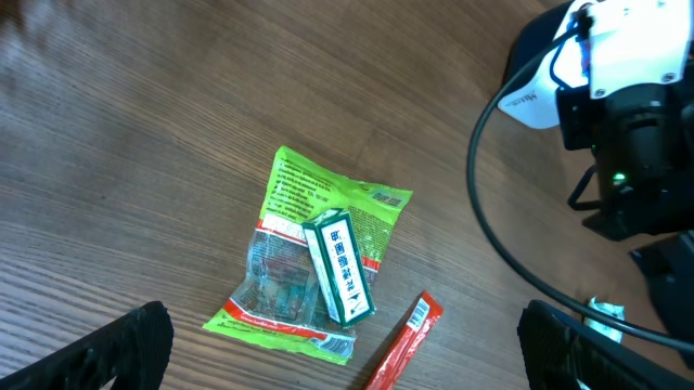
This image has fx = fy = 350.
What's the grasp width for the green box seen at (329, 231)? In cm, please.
3.8 centimetres
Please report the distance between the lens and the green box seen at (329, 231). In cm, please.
28.4 centimetres
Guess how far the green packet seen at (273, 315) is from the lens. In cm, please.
28.2 centimetres
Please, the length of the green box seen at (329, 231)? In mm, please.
96 millimetres
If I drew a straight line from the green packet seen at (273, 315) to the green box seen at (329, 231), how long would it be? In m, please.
0.081 metres
